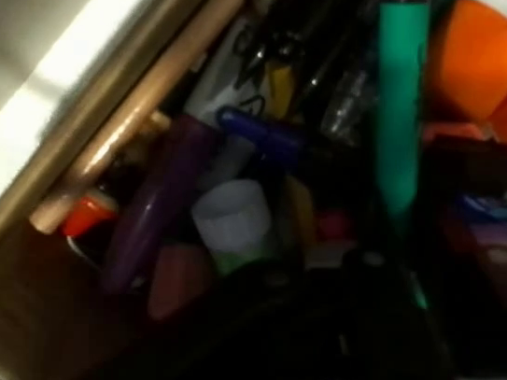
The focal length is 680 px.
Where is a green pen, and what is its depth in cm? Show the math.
Pixel: (394, 146)
Edges: (380, 23), (428, 26)
Span in the image = sqrt((428 - 380)^2 + (26 - 23)^2) = 48 px
Actual span: about 1.0 cm
Distance from the camera = focal length * actual span / span in the image = 680 * 1.0 / 48 = 14.2 cm
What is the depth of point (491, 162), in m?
0.172
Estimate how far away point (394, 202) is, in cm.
15.5
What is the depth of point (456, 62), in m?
0.180
